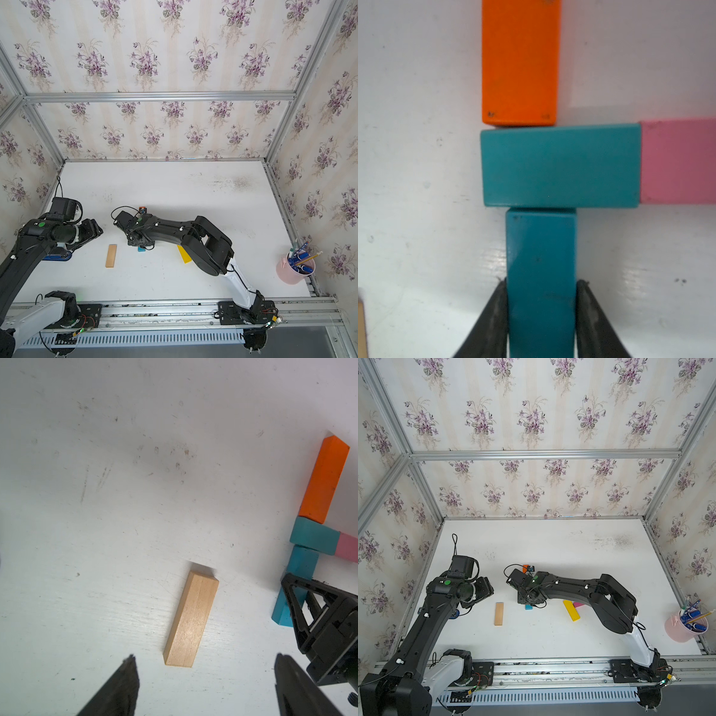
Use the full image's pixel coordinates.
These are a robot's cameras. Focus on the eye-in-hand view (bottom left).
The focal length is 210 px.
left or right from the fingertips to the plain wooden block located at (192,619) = left
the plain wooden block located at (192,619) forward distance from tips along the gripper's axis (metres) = 0.09
